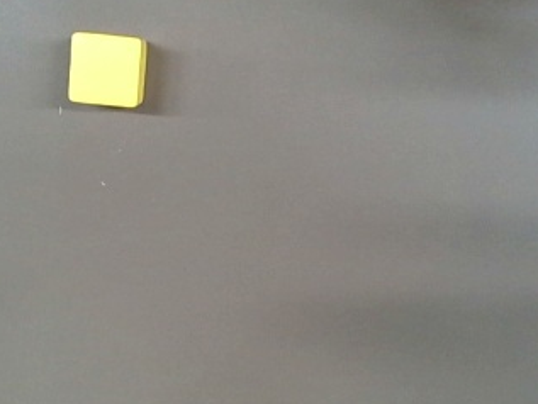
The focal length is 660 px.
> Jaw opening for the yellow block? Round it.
2 inches
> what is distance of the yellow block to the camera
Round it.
18 inches
